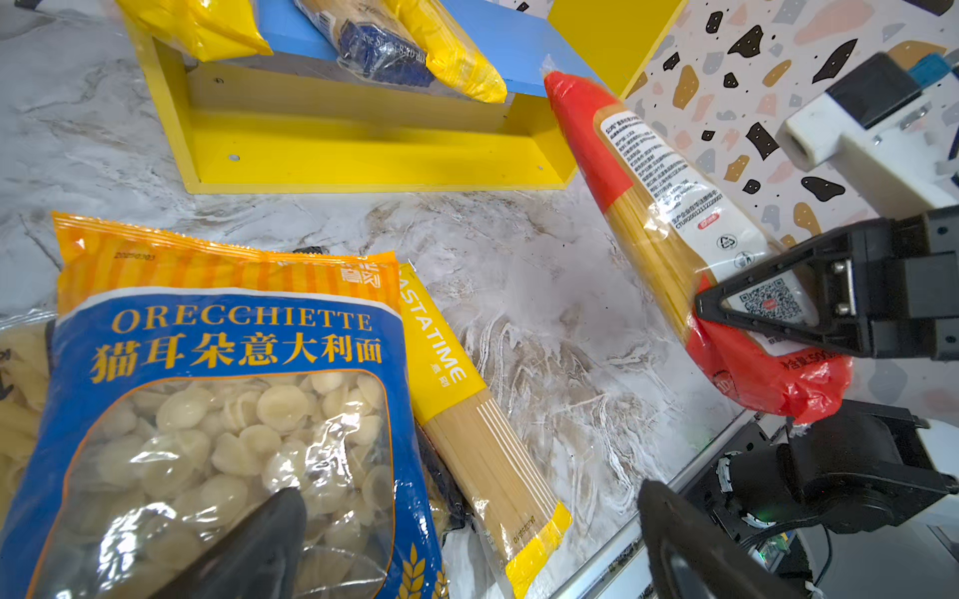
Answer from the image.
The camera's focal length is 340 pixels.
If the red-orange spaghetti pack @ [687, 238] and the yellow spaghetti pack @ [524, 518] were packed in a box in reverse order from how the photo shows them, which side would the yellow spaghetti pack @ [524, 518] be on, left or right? Right.
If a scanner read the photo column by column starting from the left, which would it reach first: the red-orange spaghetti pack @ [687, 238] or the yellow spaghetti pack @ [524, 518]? The yellow spaghetti pack.
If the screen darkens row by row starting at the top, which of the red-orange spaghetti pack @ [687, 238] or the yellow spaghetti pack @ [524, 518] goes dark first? The red-orange spaghetti pack.
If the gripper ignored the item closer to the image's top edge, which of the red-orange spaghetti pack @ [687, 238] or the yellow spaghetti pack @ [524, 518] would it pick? The yellow spaghetti pack.
